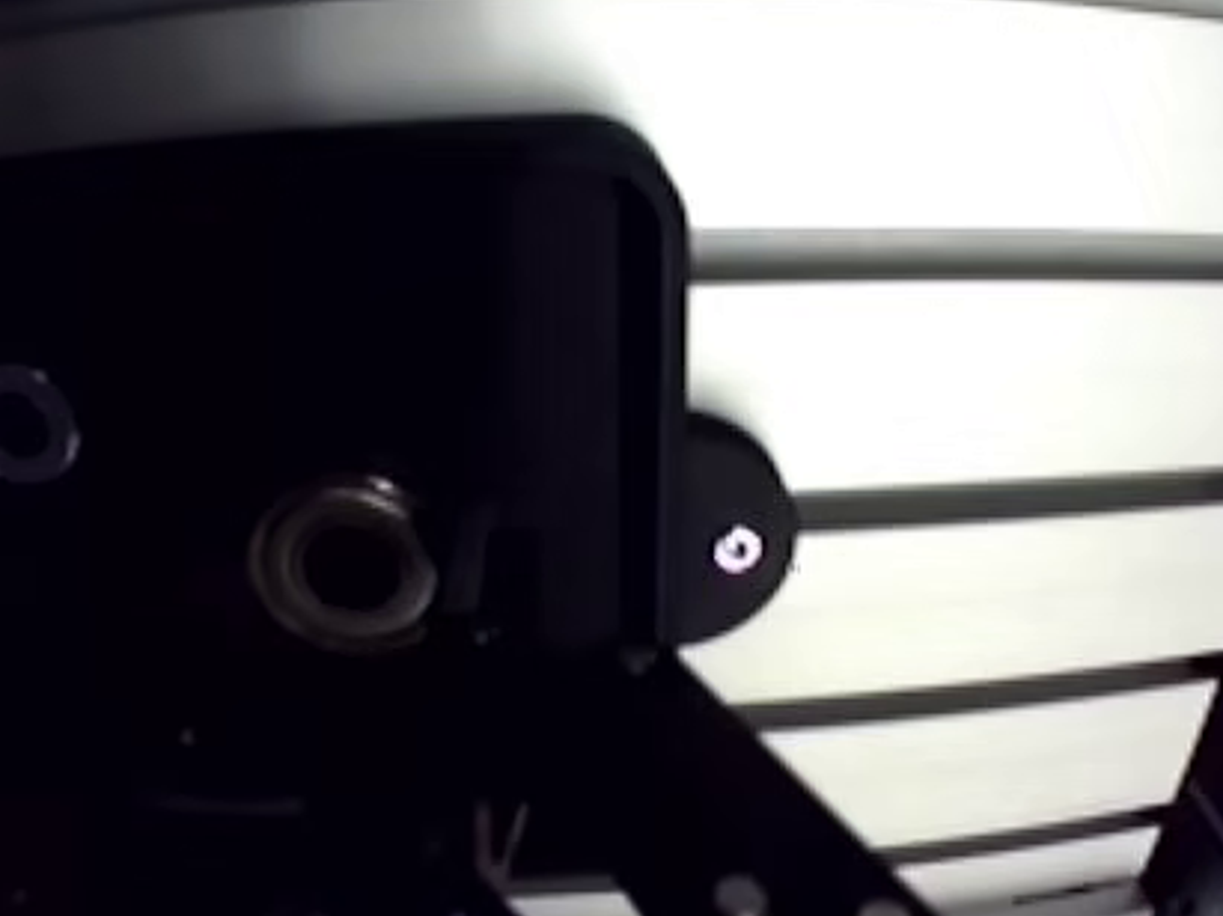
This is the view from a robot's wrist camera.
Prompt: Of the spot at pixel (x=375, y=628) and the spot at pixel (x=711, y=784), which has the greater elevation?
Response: The spot at pixel (x=711, y=784)

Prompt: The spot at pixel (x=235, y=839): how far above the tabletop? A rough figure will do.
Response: 0.11 m

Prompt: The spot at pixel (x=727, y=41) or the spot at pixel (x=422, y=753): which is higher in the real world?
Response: The spot at pixel (x=422, y=753)

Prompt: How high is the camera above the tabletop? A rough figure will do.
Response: 0.18 m

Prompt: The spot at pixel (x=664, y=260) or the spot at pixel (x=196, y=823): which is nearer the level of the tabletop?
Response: The spot at pixel (x=664, y=260)

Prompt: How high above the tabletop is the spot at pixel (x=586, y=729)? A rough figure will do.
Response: 0.08 m

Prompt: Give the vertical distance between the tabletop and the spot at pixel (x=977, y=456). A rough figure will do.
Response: 0.00 m

